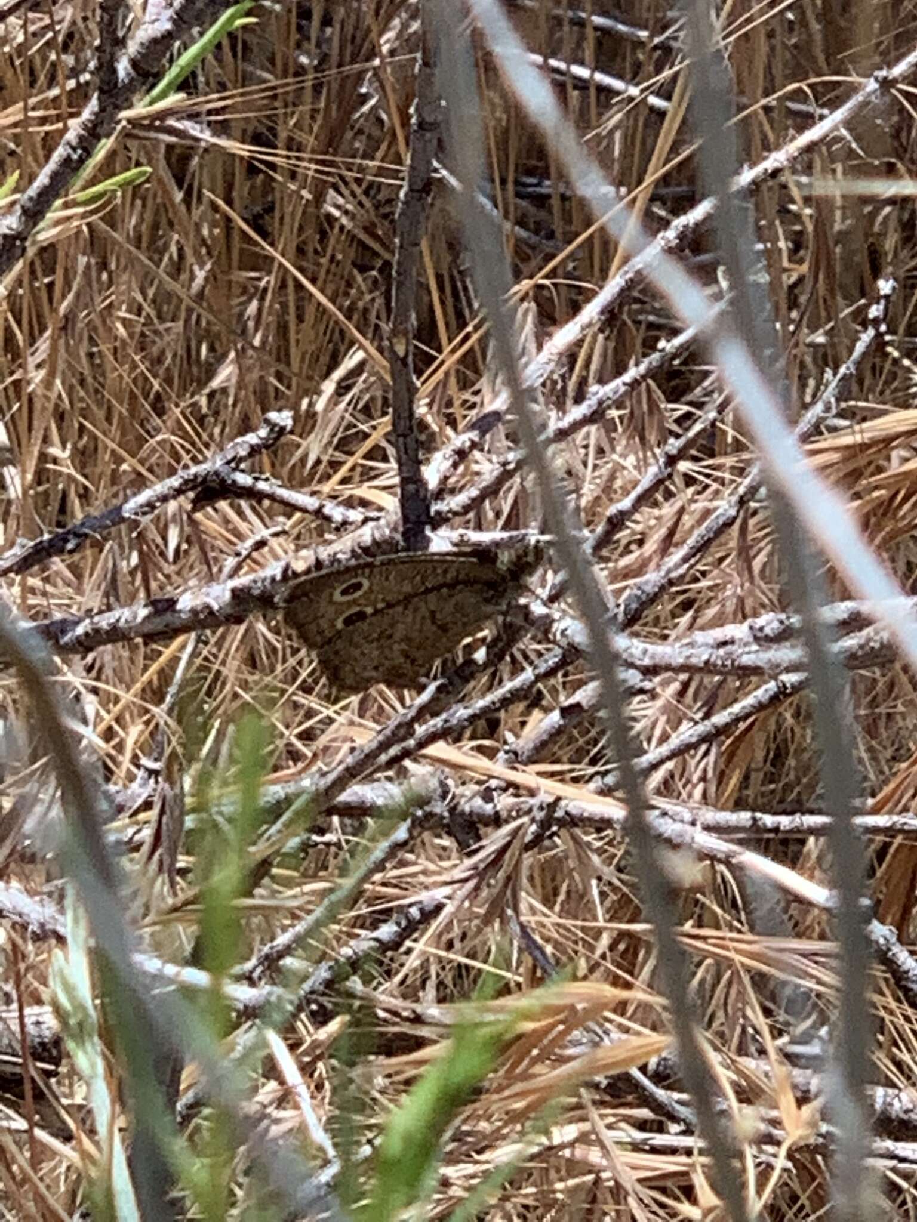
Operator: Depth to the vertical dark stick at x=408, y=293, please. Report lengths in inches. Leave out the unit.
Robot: 8.7
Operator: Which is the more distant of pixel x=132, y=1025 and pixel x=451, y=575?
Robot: pixel x=451, y=575
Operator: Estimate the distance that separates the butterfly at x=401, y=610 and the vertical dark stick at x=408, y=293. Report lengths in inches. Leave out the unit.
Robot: 1.6
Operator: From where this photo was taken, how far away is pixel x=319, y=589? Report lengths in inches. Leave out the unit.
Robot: 9.3
